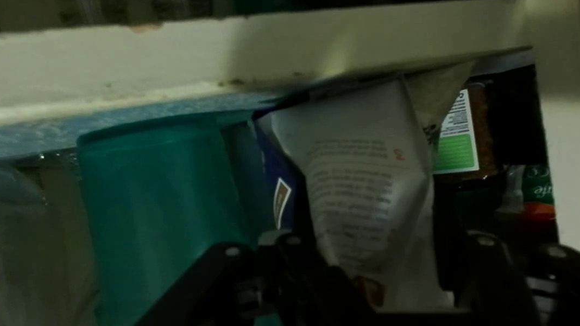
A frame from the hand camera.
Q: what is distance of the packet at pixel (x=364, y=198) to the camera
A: 0.144 meters.
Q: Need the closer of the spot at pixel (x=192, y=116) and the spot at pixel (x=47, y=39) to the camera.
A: The spot at pixel (x=47, y=39).
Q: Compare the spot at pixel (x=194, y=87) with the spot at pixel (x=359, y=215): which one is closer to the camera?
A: The spot at pixel (x=194, y=87).
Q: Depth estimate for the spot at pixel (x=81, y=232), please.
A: 0.251 meters.
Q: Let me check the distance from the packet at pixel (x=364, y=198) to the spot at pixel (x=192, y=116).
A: 0.091 meters.
